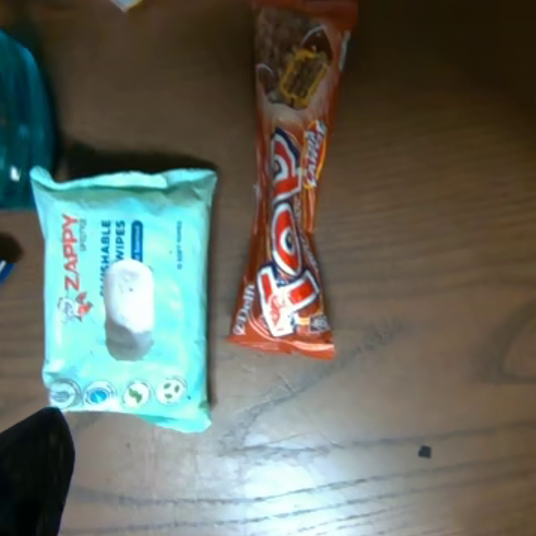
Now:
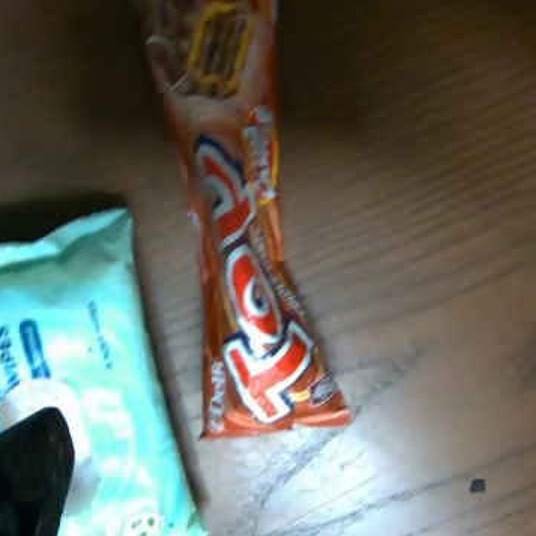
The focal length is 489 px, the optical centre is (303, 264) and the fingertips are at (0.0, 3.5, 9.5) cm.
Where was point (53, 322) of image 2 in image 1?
[153, 226]
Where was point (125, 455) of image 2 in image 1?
[173, 332]
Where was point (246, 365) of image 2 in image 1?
[271, 286]
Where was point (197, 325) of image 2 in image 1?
[239, 264]
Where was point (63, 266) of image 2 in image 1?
[167, 195]
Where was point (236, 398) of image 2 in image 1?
[258, 310]
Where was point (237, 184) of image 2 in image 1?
[293, 164]
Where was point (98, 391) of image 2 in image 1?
[168, 281]
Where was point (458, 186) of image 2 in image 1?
[448, 210]
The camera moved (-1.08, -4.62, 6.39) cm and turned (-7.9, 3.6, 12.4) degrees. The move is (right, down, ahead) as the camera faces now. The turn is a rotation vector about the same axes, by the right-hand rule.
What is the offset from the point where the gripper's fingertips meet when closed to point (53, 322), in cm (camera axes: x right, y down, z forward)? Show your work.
Match in image 1: (153, 226)
Lens distortion: small
With the camera's turn undone = (153, 226) rotated by (7.9, -3.6, -12.4) degrees = (104, 194)
Disparity in y = 194 − 322 = -128 px
Pixels from centre = 194 − 264 = -70 px
Depth = (focal length × move down − pixels from centre × move ahead) / disparity = (489 × (-4.62) − (-70) × 6.39) / (-128) = (-2259.18 − (-447.3)) / (-128) = -1811.88 / (-128) = 14.2 cm
Right of the camera = (x − centre x) × depth / focal length = (53 − 303) × 14.2 / 489 = -7.3 cm
Down from the camera = (y − centre y) × depth / focal length = (322 − 264) × 14.2 / 489 = 1.7 cm
From the fingertips = (right, down, depth) − fingertips = (-7.3, 1.7, 14.2) − (0.0, 3.5, 9.5) = (-7.3, -1.8, 4.7) cm
Between the fingers? no
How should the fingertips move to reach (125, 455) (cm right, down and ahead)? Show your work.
Match in image 1: (173, 332)
Lens distortion: small
With the camera's turn undone = (173, 332) rotated by (7.9, -3.6, -12.4) degrees = (152, 295)
Disparity in y = 295 − 455 = -160 px
Pixels from centre = 295 − 264 = 31 px
Depth = (focal length × move down − pixels from centre × move ahead) / disparity = (489 × (-4.62) − 31 × 6.39) / (-160) = (-2259.18 − 198.09) / (-160) = -2457.27 / (-160) = 15.4 cm
Right of the camera = (x − centre x) × depth / focal length = (125 − 303) × 15.4 / 489 = -5.6 cm
Down from the camera = (y − centre y) × depth / focal length = (455 − 264) × 15.4 / 489 = 6.0 cm
From the fingertips = (right, down, depth) − fingertips = (-5.6, 6.0, 15.4) − (0.0, 3.5, 9.5) = (-5.6, 2.5, 5.9) cm
Between the fingers? no
